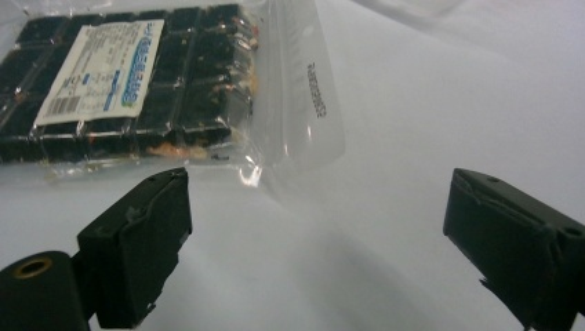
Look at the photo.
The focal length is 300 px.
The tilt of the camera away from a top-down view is 32 degrees.
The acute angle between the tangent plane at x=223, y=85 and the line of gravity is 87 degrees.
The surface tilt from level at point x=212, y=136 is 48 degrees.
